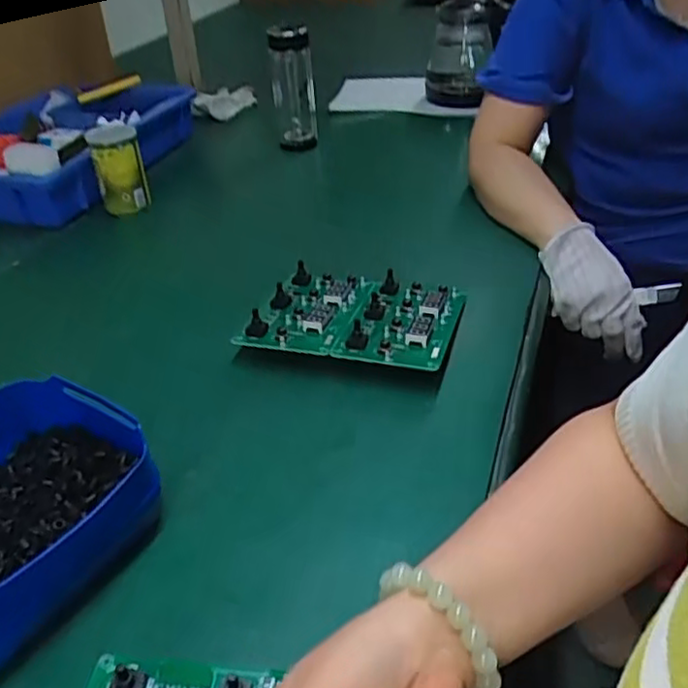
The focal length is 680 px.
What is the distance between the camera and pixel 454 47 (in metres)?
1.20

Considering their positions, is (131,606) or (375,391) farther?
(375,391)

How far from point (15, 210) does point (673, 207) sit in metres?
0.92

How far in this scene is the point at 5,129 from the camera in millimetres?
1168

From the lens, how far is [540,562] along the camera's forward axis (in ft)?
1.13

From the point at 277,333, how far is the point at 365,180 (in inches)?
22.60

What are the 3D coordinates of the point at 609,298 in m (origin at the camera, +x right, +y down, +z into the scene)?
(0.286, -0.048, 0.727)

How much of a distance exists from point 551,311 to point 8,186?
2.394ft

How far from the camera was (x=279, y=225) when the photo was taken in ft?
4.30

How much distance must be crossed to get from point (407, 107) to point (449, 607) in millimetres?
1116

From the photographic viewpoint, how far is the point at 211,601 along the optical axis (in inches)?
17.94

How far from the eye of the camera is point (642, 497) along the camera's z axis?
0.37 meters

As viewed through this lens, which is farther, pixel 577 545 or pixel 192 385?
pixel 192 385

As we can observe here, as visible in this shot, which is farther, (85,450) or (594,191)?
(594,191)

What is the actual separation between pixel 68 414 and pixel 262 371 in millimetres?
175

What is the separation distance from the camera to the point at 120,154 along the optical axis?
36.55 inches

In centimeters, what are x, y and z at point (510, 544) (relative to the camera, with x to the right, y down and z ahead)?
(8.7, 10.4, 35.2)

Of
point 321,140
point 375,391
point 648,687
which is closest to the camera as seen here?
point 648,687

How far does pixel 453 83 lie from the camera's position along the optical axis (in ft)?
4.11

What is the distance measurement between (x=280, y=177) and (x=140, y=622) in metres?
0.96

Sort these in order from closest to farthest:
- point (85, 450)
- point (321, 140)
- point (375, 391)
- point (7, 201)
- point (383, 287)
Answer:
point (85, 450) < point (375, 391) < point (383, 287) < point (7, 201) < point (321, 140)

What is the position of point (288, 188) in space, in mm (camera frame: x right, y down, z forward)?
(-103, -287, 1248)

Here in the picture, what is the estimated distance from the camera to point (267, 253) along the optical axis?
1.38m
